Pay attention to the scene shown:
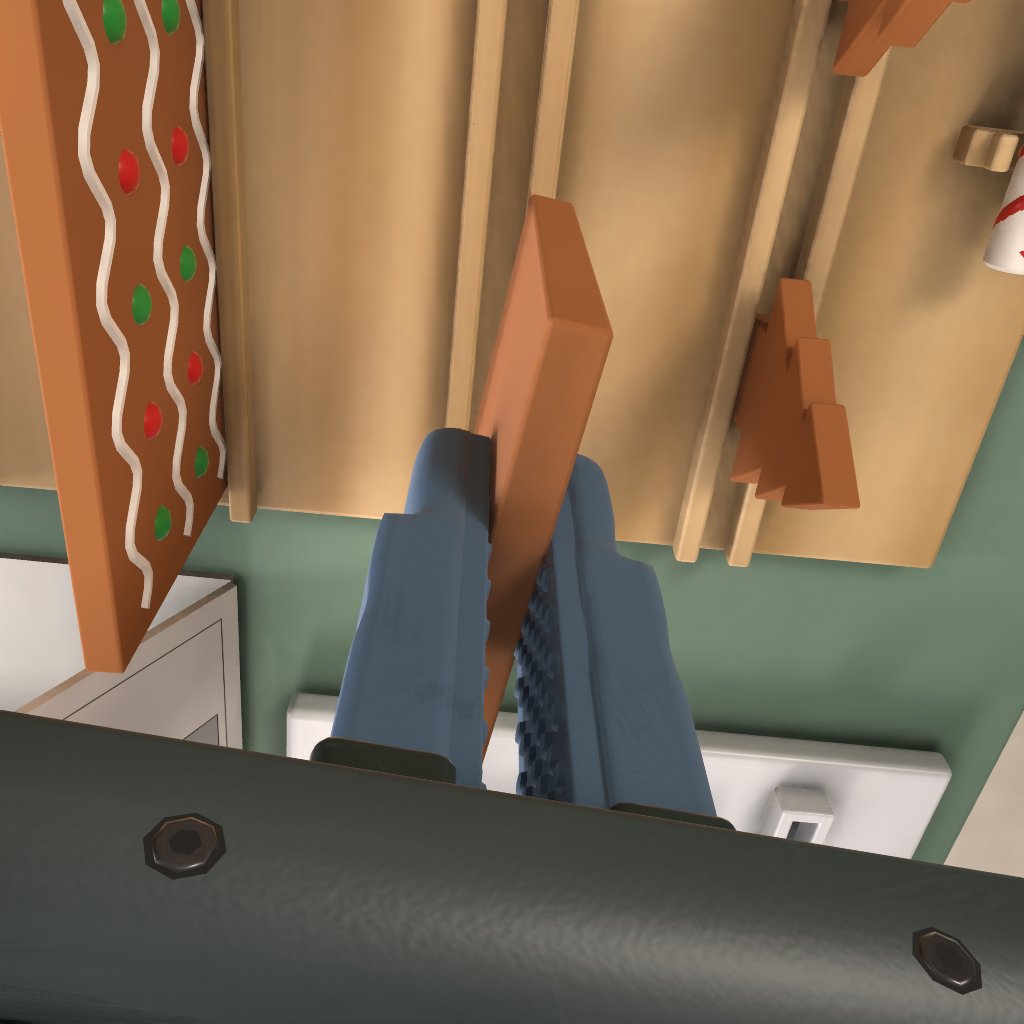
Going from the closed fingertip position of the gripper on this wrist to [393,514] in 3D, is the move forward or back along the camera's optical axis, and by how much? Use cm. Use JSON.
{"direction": "back", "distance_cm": 3.3}

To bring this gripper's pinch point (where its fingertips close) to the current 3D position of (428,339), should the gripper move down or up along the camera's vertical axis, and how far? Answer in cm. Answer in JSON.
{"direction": "up", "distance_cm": 4.3}

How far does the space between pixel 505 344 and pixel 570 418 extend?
0.048 meters

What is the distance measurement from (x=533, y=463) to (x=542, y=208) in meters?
0.061

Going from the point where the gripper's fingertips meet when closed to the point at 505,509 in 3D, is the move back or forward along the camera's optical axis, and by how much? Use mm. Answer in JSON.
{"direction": "back", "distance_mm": 33}

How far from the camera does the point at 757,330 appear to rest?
23.7 cm

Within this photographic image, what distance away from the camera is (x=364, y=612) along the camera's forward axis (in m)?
0.101

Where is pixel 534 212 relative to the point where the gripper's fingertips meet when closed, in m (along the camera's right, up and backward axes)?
(0.005, 0.047, -0.002)

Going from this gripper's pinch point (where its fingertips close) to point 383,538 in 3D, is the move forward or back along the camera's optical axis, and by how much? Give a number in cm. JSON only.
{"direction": "back", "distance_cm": 3.9}

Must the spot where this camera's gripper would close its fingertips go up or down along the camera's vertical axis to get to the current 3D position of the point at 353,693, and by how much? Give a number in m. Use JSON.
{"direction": "down", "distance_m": 0.020}

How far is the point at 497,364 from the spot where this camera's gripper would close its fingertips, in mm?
26

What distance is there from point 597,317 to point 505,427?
24 millimetres

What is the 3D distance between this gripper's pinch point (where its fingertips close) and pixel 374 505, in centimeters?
12.7

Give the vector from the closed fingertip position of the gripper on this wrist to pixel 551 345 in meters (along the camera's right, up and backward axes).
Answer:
(0.006, 0.016, 0.044)

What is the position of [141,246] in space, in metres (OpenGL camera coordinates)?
(-0.072, 0.052, -0.182)

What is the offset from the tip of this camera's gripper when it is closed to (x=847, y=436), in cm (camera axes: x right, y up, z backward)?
(7.0, 1.3, -4.0)

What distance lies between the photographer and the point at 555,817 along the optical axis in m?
0.065

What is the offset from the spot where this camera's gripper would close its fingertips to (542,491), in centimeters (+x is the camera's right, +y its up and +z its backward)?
(0.5, 0.0, 3.4)

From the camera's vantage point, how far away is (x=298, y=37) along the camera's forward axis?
21.2cm

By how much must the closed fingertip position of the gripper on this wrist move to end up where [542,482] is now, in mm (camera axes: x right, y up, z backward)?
(5, 1, 35)
